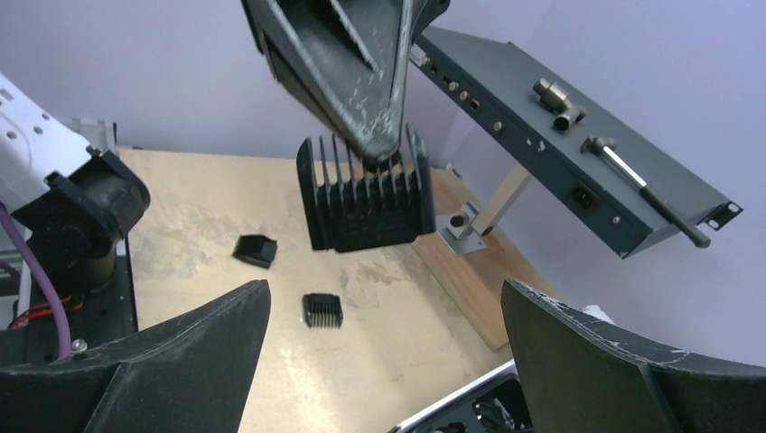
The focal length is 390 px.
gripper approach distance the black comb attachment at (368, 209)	21 mm.
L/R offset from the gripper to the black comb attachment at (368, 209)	Left by 6 mm.
